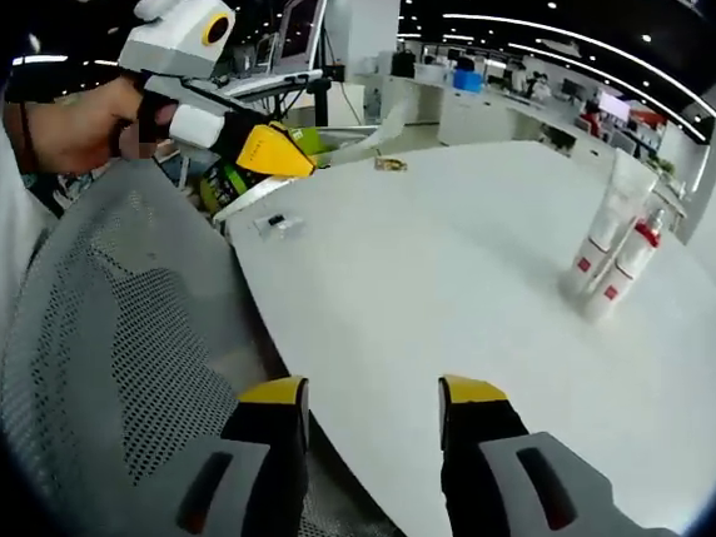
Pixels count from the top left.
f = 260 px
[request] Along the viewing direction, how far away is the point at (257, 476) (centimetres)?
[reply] Maybe 5 centimetres.
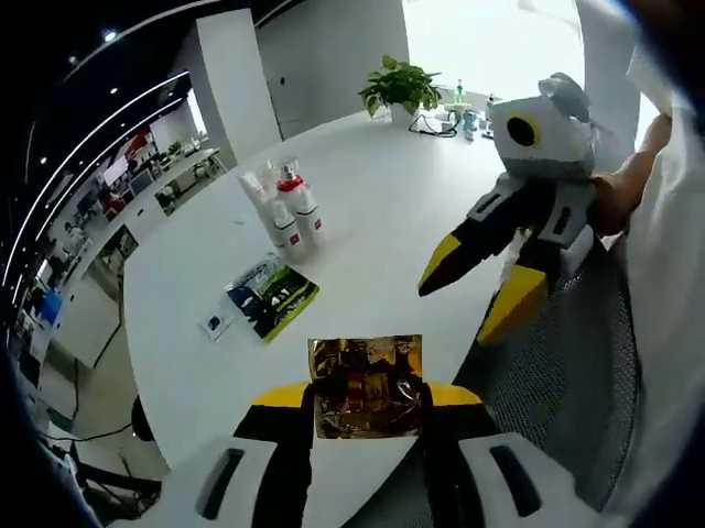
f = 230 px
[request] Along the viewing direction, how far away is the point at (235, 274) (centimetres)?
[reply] Maybe 40 centimetres.
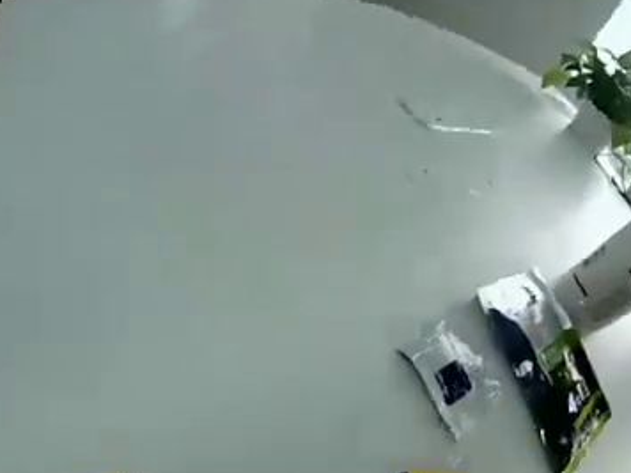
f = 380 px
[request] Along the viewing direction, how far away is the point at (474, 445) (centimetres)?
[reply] Maybe 17 centimetres.
